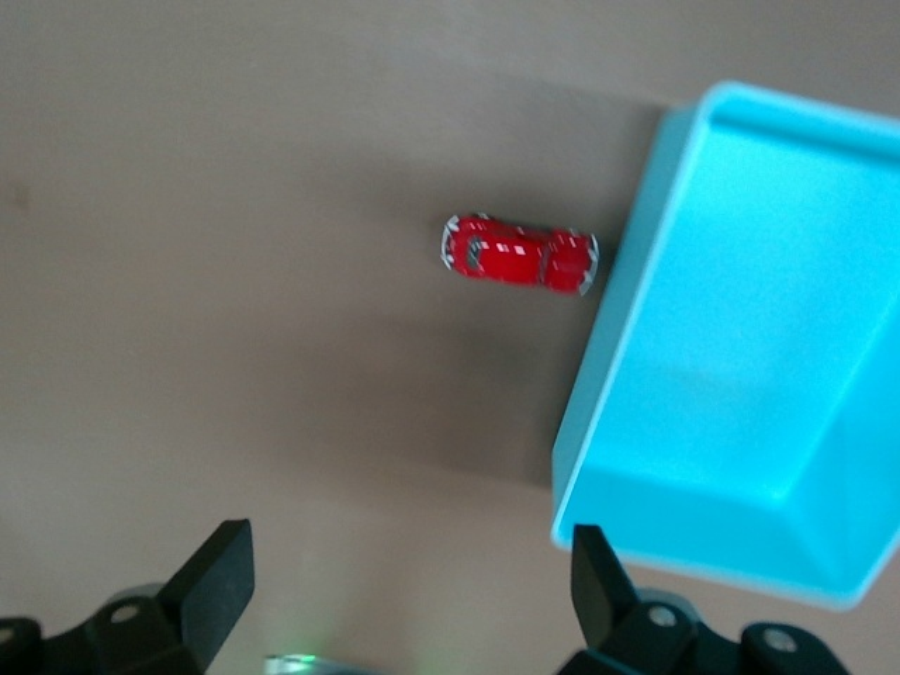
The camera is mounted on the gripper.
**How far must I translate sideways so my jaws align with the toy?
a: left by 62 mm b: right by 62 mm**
b

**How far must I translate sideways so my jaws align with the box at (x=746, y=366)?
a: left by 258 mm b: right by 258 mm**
b

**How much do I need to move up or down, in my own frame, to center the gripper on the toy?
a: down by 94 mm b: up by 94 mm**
b

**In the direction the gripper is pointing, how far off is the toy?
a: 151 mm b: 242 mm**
b

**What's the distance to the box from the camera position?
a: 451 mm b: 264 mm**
a

